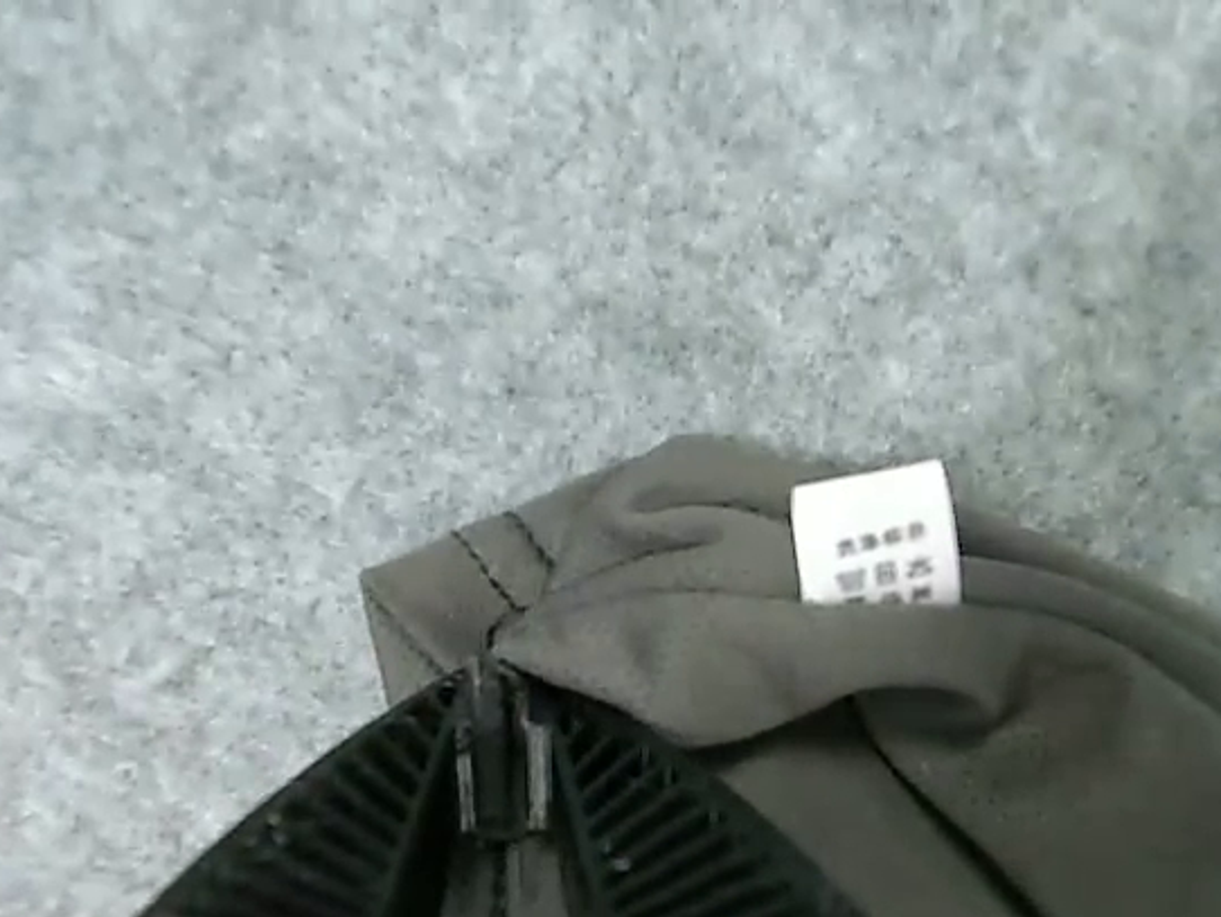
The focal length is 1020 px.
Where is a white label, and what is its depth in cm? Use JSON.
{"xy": [877, 535], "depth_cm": 11.7}
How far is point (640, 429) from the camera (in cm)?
12.8
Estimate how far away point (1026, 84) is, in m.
0.125
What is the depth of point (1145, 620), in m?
0.119
